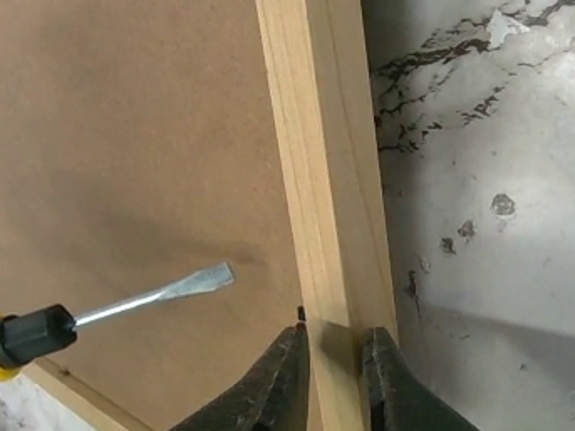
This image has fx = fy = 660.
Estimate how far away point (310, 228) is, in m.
0.144
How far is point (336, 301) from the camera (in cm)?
14.5
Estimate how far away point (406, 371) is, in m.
0.113
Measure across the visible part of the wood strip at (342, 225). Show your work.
Physical span ≈ 2.0 cm
Endpoints: (294, 233), (382, 220)
Apparent span = sqrt((382 - 294)^2 + (233 - 220)^2) = 89 px
